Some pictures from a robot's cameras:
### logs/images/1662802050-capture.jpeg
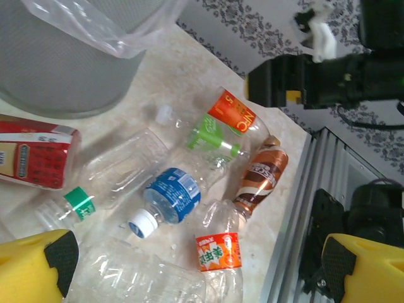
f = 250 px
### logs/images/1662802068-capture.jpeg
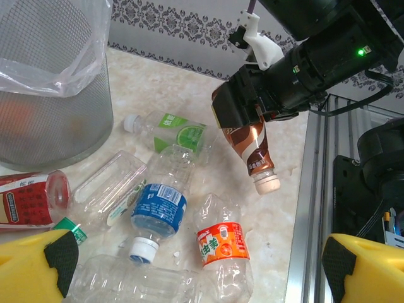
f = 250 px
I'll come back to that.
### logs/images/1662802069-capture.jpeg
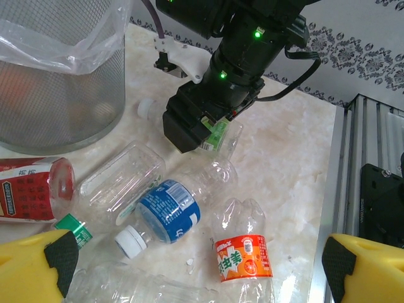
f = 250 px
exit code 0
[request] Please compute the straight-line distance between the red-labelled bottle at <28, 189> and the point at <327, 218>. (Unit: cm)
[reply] About 38.0 cm.
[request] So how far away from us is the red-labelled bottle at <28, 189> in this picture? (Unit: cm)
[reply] About 24.7 cm.
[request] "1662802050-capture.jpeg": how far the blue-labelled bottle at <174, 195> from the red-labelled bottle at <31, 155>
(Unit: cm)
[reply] About 15.6 cm.
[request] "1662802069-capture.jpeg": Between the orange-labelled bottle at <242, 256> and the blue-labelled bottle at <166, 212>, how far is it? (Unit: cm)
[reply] About 9.0 cm.
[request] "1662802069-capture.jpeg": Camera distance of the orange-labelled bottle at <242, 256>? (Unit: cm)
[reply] About 25.3 cm.
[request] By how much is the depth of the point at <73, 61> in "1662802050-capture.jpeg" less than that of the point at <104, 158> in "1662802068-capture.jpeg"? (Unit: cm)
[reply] 16.2 cm.
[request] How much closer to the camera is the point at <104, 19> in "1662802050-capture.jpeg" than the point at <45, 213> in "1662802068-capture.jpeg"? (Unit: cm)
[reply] 8.1 cm.
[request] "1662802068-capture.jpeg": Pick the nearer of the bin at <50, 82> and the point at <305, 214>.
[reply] The bin at <50, 82>.
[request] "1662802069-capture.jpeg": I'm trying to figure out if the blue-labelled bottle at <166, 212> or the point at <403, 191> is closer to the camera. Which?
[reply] The blue-labelled bottle at <166, 212>.
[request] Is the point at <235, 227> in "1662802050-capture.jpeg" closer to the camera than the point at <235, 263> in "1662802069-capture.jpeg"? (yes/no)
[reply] No.
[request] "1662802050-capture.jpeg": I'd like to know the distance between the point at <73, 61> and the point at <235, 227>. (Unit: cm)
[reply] About 27.4 cm.
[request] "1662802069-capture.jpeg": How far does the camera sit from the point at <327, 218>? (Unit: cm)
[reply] About 35.8 cm.
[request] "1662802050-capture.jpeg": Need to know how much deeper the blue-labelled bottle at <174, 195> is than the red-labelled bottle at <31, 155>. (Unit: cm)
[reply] About 5.6 cm.
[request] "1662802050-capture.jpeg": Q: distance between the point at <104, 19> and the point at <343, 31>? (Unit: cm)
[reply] About 50.1 cm.
